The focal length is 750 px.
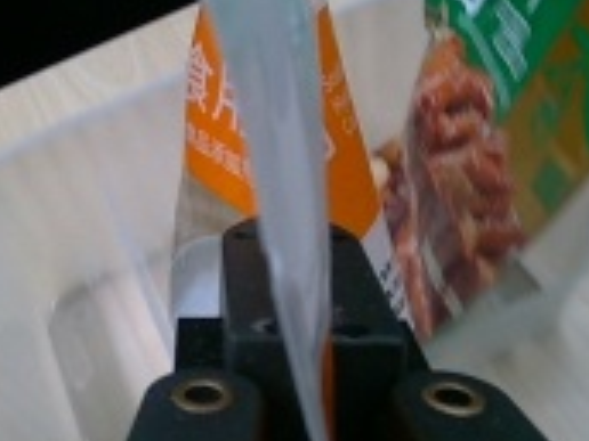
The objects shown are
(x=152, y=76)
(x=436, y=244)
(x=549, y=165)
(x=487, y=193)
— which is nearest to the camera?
(x=549, y=165)

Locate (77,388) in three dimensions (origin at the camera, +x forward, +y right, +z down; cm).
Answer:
(32.9, -9.9, 7.6)

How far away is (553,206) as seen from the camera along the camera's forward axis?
224 mm

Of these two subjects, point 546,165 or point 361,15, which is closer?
point 546,165

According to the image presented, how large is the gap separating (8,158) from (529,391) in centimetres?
23.3

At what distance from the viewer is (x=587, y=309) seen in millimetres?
331

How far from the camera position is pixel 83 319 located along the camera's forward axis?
35.1cm

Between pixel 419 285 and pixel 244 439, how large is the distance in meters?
0.247

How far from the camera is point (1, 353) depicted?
0.911 ft

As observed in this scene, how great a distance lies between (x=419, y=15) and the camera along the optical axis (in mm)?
344

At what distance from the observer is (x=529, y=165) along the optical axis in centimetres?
24.2

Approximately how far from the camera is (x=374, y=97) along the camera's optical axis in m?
0.376

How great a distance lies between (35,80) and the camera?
1.542ft

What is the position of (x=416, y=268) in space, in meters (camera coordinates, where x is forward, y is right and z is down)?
(0.315, 0.049, 0.020)

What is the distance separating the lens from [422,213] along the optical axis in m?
0.311

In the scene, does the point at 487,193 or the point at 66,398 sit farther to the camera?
the point at 66,398

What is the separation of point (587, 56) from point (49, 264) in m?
0.245

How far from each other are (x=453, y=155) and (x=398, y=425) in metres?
0.229

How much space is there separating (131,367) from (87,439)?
37mm

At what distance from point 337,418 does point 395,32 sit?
11.56 inches

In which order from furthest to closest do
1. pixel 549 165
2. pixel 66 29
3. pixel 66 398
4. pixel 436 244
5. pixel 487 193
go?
pixel 66 29
pixel 66 398
pixel 436 244
pixel 487 193
pixel 549 165

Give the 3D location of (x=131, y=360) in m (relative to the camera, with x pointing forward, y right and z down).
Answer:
(0.336, -0.075, 0.065)

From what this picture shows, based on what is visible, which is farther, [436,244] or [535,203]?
[436,244]
